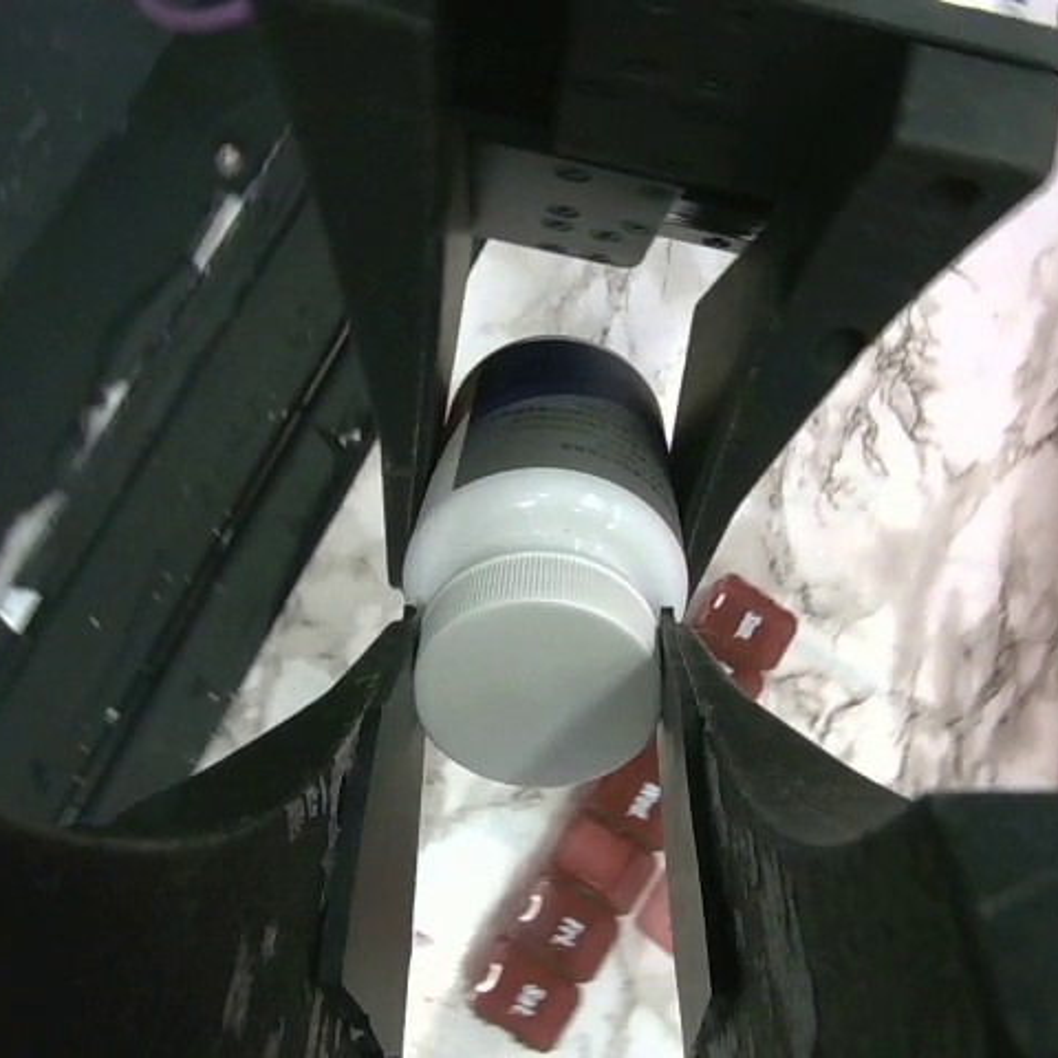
How far is it from the white pill bottle at <543, 567> over to the white cap at <538, 644>? Reply in plain English.
My estimate is 1.2 cm.
Let me know whether the white pill bottle at <543, 567> exceeds 3 cm in width.
Yes.
